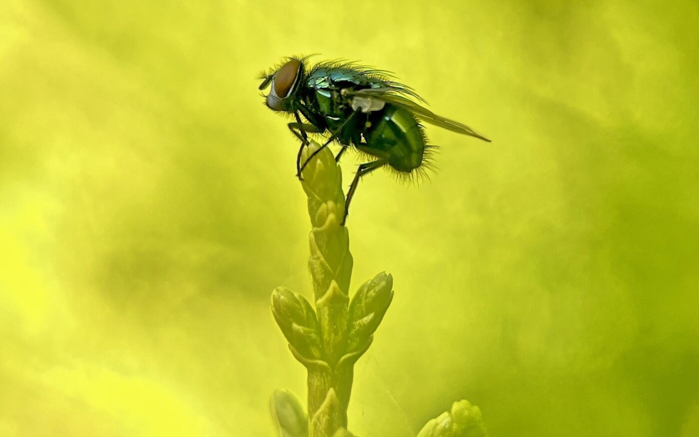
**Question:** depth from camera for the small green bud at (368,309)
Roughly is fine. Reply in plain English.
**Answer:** It's about 5 cm away.

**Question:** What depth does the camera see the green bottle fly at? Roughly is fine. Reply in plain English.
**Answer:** 5 cm.

